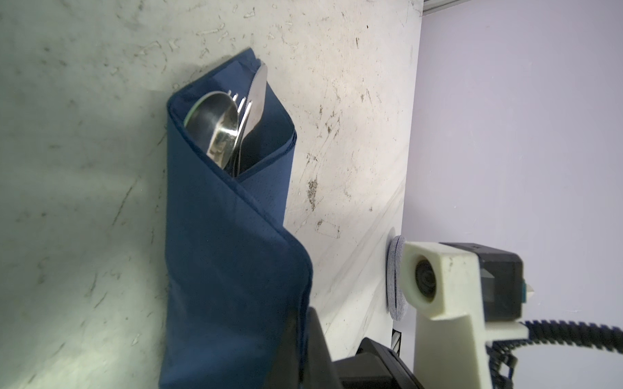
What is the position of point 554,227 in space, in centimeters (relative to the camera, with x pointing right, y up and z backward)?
(43.2, -5.4, -42.8)

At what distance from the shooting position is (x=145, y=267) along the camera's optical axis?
107 millimetres

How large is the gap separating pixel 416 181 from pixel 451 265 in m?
0.480

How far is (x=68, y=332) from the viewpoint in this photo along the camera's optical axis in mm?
87

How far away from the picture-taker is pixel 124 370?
104 mm

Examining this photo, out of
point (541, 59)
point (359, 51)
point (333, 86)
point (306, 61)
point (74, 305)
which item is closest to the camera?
point (74, 305)

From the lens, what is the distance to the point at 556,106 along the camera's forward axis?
42.3cm

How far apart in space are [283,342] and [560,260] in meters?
0.571

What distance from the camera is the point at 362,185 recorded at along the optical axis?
30.9 centimetres

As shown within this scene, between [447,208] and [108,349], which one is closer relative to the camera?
[108,349]

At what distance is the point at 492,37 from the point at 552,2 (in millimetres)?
86

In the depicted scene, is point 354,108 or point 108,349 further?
point 354,108

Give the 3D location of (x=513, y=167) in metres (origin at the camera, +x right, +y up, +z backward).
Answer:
(0.387, 0.049, -0.457)

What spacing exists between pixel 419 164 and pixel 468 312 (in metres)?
0.487

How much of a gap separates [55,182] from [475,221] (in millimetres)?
600

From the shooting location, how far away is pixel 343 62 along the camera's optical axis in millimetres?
239

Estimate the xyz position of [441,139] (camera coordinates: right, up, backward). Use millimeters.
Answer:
(287, 115, -523)

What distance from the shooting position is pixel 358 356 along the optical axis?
140 millimetres

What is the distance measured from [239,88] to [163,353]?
0.139 m

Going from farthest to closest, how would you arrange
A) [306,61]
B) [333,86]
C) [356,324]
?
1. [356,324]
2. [333,86]
3. [306,61]

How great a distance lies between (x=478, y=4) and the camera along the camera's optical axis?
0.481 m

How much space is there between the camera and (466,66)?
1.628ft

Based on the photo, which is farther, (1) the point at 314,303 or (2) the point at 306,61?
(1) the point at 314,303
